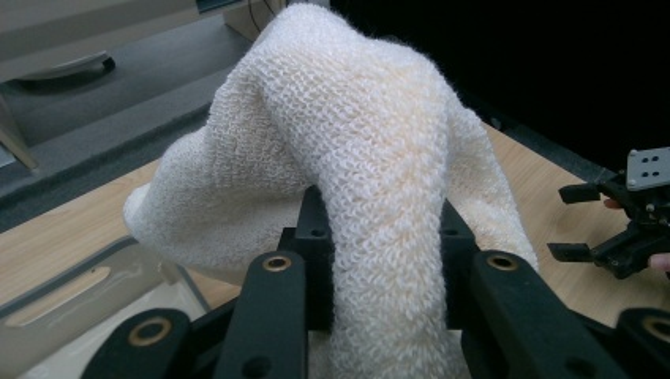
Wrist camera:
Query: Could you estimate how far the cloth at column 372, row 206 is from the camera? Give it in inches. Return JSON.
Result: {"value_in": 3.1}
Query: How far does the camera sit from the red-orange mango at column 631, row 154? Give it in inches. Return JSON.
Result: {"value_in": null}
